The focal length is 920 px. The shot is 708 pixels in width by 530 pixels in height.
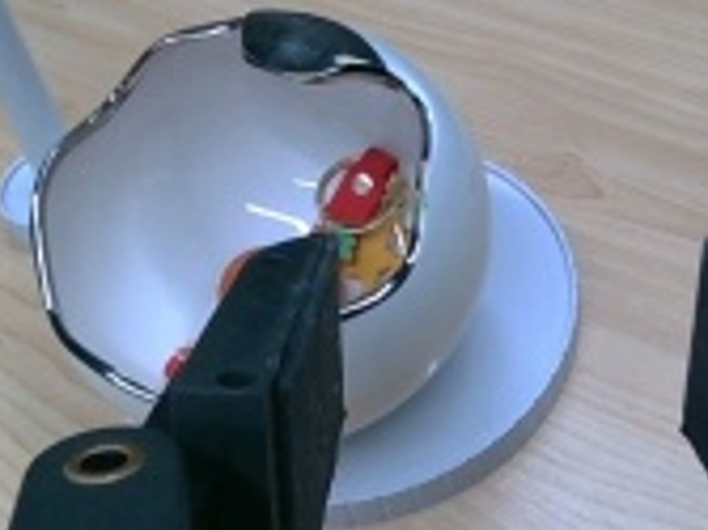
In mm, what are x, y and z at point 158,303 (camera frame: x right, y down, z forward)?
(-65, 13, 320)

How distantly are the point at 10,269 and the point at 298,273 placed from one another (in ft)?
1.08

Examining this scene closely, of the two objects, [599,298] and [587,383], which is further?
[599,298]

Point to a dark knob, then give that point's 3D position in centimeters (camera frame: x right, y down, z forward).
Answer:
(298,36), at (-1.4, -6.4, 26.1)

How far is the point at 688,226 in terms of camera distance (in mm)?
345

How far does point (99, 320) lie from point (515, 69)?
0.23m

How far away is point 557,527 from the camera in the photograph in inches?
10.79

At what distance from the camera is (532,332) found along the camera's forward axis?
30.7cm

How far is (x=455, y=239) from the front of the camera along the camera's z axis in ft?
0.80

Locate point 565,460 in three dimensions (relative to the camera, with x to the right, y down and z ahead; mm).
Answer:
(68, 62, 289)

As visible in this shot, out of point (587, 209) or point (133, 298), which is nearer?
point (133, 298)

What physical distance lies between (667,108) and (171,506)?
0.37m

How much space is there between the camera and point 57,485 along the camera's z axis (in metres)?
0.07

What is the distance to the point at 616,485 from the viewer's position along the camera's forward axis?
0.916ft

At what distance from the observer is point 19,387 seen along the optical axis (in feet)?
1.16

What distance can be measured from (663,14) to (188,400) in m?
0.42

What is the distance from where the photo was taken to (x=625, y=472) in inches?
11.09

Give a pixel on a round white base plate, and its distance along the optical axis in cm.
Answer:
(510, 349), 30.4 cm

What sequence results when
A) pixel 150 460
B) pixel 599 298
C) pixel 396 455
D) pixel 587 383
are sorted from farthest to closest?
pixel 599 298
pixel 587 383
pixel 396 455
pixel 150 460
